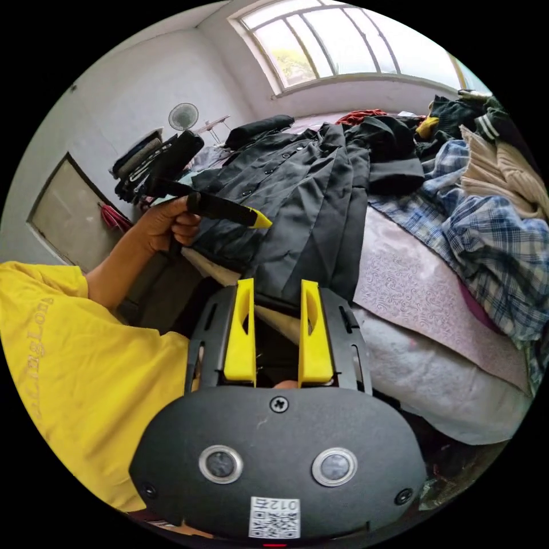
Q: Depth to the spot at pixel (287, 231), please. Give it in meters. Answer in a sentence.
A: The distance from the camera to the spot at pixel (287, 231) is 0.268m.
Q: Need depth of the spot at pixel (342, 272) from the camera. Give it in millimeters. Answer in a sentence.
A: Along the camera's viewing axis, the spot at pixel (342, 272) is 218mm out.
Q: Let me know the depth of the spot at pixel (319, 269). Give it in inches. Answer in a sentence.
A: Looking through the camera, the spot at pixel (319, 269) is about 8.9in away.
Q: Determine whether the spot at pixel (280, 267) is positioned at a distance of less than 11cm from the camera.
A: no
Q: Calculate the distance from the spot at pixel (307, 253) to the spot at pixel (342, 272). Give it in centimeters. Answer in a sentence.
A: The spot at pixel (307, 253) and the spot at pixel (342, 272) are 6.1cm apart.
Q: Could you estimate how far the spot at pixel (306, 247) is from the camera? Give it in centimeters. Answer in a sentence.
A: The camera is separated from the spot at pixel (306, 247) by 25.0cm.
